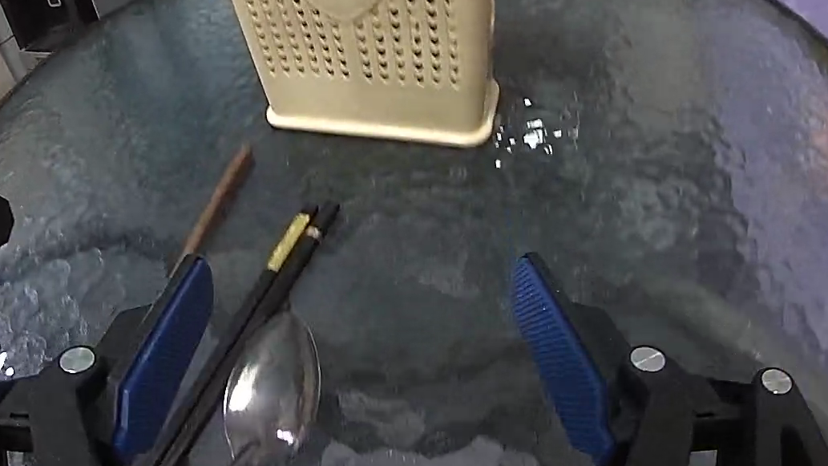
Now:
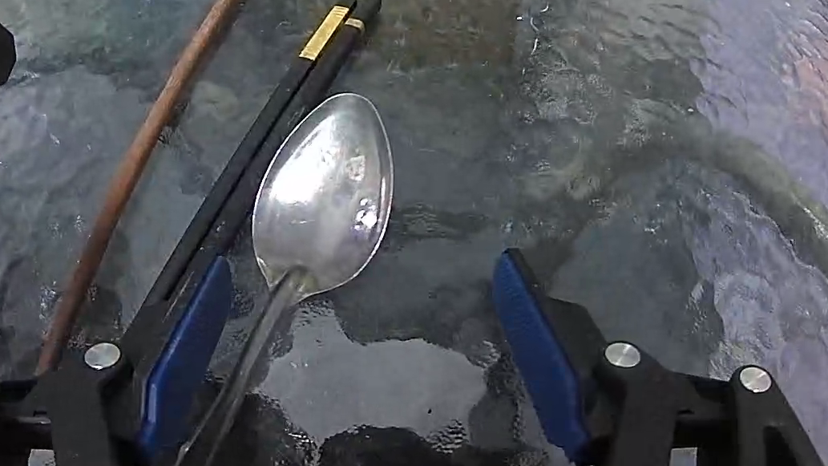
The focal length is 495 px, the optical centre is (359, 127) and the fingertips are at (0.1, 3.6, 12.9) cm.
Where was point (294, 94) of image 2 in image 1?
[260, 301]
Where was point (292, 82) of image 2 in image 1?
[260, 290]
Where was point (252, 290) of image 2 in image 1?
[223, 453]
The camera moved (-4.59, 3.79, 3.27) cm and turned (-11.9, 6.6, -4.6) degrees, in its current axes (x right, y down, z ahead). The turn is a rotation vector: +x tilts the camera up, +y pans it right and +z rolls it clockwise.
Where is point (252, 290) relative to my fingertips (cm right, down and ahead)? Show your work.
Same point in image 1: (223, 453)
Lens distortion: too large to triangulate
Depth ≈ 12.8 cm
Right of the camera ≈ -2.9 cm
Down from the camera ≈ 4.5 cm
From the fingertips = (right, down, depth) - fingertips = (-2.9, 4.5, 12.8) - (0.1, 3.6, 12.9) = (-3.0, 0.9, -0.1) cm
Between the fingers? maybe
